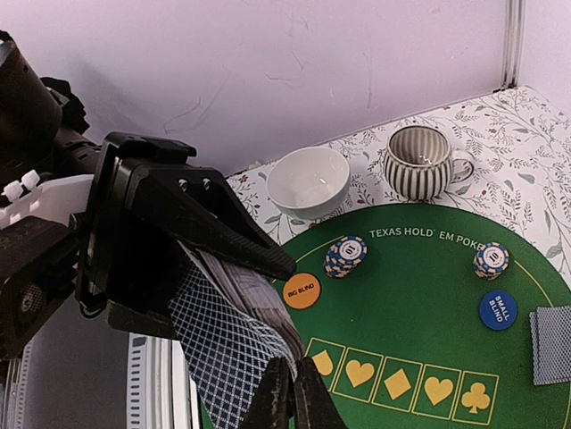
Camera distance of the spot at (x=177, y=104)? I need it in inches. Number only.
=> 20
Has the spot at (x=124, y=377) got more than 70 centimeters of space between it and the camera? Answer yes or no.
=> No
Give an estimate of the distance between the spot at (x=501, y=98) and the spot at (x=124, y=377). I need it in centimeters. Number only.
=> 84
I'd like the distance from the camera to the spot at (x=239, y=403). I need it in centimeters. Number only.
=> 9
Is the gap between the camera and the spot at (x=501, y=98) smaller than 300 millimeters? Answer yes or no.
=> No
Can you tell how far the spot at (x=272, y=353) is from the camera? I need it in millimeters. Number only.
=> 96
